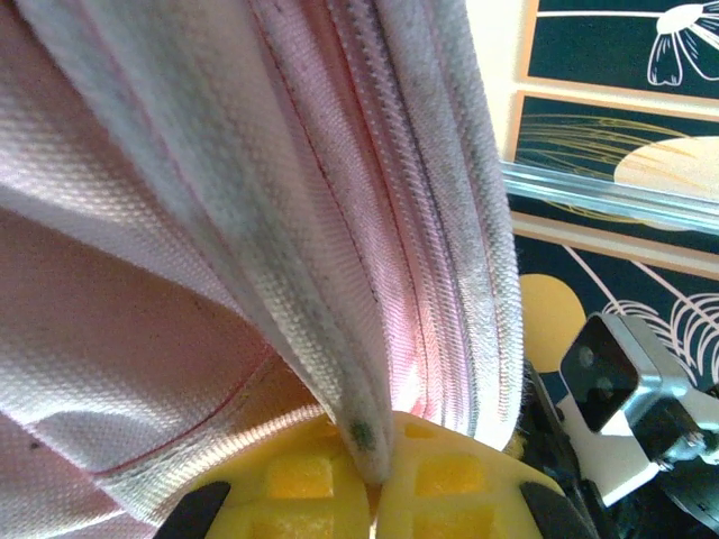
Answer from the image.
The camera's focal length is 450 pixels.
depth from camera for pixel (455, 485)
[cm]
The camera is 6.6 centimeters from pixel (455, 485).
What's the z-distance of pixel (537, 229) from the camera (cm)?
I'd estimate 82.9 centimeters.
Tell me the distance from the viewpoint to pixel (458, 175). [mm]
78 millimeters from the camera.
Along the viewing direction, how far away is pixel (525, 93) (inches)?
24.6 inches.
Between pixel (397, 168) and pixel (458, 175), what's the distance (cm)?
Estimated: 1.1 centimeters.
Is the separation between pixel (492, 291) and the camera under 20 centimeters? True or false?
True
